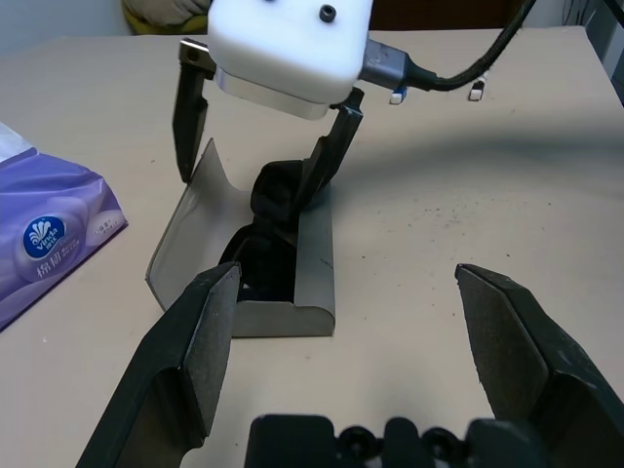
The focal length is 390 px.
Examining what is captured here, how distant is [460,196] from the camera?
0.939 ft

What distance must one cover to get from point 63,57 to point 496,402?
1.016 m

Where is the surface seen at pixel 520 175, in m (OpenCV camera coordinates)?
(0.163, -0.047, 0.300)

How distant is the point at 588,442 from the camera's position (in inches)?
2.58

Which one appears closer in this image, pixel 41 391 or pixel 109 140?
pixel 41 391

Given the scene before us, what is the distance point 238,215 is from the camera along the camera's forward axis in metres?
0.297

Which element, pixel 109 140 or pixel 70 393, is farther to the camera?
pixel 109 140

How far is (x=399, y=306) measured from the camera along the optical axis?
0.703 ft

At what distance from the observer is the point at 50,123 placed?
505 millimetres

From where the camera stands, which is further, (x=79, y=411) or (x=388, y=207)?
(x=388, y=207)

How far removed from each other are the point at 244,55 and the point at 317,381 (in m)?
0.145

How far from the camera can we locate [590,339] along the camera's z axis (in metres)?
0.185

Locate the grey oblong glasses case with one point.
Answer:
[314, 268]

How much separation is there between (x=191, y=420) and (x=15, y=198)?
0.237 m

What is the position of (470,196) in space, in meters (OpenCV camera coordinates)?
(0.118, -0.029, 0.285)

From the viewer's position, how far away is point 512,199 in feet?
0.910

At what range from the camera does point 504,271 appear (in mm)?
225

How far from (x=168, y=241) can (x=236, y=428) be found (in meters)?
0.100
